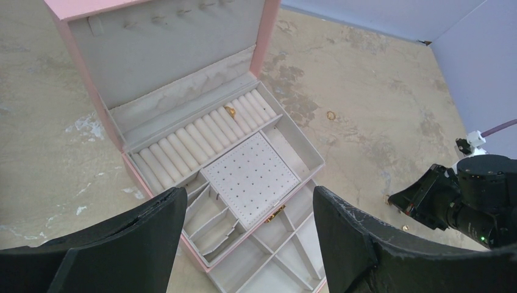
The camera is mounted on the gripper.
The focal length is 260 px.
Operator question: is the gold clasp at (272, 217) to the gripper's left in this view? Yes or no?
no
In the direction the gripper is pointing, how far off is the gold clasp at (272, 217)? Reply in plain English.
Something like 8.5 cm.
